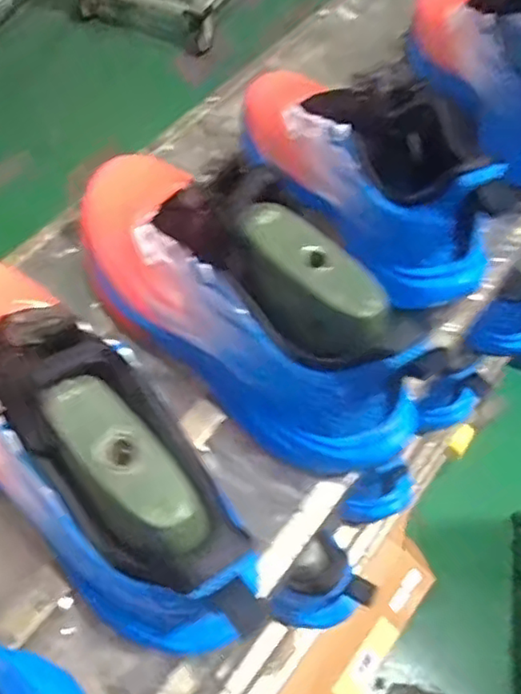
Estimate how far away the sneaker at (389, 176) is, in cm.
42.8
